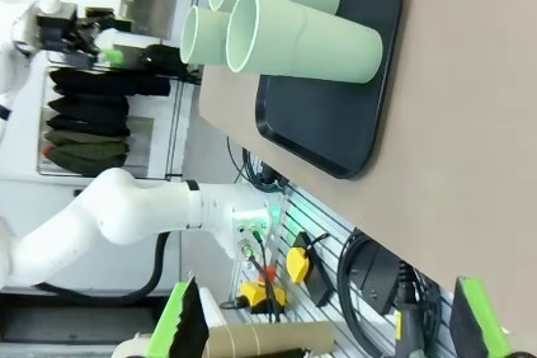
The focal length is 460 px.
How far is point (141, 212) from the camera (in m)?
0.90
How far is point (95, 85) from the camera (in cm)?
357.4
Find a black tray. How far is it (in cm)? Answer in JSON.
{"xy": [326, 122], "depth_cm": 60.5}
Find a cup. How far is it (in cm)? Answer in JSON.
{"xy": [281, 37], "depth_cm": 43.5}
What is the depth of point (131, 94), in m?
3.80
